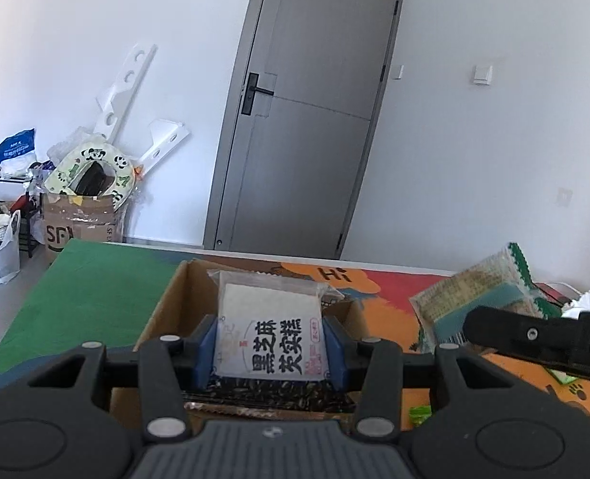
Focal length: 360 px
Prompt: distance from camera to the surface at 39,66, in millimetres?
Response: about 1346mm

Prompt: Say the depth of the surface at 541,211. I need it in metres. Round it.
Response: about 0.93m

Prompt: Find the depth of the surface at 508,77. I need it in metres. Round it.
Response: about 1.05m

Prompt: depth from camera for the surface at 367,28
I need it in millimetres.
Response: about 1760mm

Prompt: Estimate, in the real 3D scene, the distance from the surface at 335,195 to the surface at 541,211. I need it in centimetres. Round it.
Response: about 132cm

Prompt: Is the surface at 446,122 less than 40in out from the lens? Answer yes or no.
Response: no

